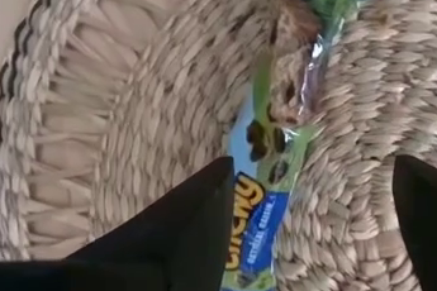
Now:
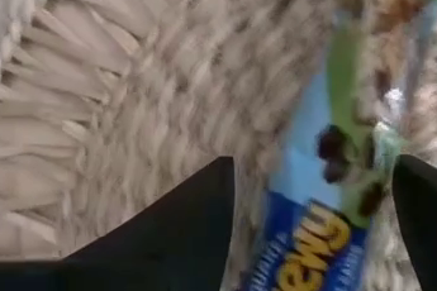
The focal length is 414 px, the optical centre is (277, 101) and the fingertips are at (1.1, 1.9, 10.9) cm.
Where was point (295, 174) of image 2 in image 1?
[234, 154]
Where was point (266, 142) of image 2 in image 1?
[227, 129]
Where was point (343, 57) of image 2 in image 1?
[263, 73]
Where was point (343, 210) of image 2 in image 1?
[259, 179]
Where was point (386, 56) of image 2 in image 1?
[290, 72]
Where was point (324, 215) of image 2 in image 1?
[247, 182]
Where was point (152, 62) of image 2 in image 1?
[147, 71]
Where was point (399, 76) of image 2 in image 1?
[300, 86]
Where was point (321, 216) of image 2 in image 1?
[245, 183]
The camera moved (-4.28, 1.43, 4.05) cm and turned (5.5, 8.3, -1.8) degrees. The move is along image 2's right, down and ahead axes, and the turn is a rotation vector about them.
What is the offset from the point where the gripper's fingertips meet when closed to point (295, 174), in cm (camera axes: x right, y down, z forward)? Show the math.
In image 1: (234, 154)
Lens distortion: small
Corrected for the turn = (234, 154) rotated by (-5.5, -8.3, 1.8) degrees = (168, 195)
Parallax in x = 168 − 295 = -127 px
Pixels from centre = 168 − 277 = -109 px
Depth = (focal length × move right − pixels from centre × move ahead) / parallax = (414 × (-4.28) − (-109) × 4.05) / (-127) = (-1771.92 − (-441.45)) / (-127) = -1330.47 / (-127) = 10.5 cm
Right of the camera = (x − centre x) × depth / focal length = (295 − 277) × 10.5 / 414 = 0.5 cm
Down from the camera = (y − centre y) × depth / focal length = (174 − 101) × 10.5 / 414 = 1.9 cm
Offset = (right, down, depth) − fingertips = (0.5, 1.9, 10.5) − (1.1, 1.9, 10.9) = (-0.6, 0.0, -0.4) cm
If I closed now, would that point be between the fingertips? yes
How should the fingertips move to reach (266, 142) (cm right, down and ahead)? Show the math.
In image 1: (227, 129)
Lens distortion: small
Corrected for the turn = (227, 129) rotated by (-5.5, -8.3, 1.8) degrees = (162, 168)
Parallax in x = 162 − 266 = -104 px
Pixels from centre = 162 − 277 = -115 px
Depth = (focal length × move right − pixels from centre × move ahead) / parallax = (414 × (-4.28) − (-115) × 4.05) / (-104) = (-1771.92 − (-465.75)) / (-104) = -1306.17 / (-104) = 12.6 cm
Right of the camera = (x − centre x) × depth / focal length = (266 − 277) × 12.6 / 414 = -0.3 cm
Down from the camera = (y − centre y) × depth / focal length = (142 − 101) × 12.6 / 414 = 1.2 cm
Offset = (right, down, depth) − fingertips = (-0.3, 1.2, 12.6) − (1.1, 1.9, 10.9) = (-1.4, -0.7, 1.7) cm
If I closed now, would that point be between the fingertips? no
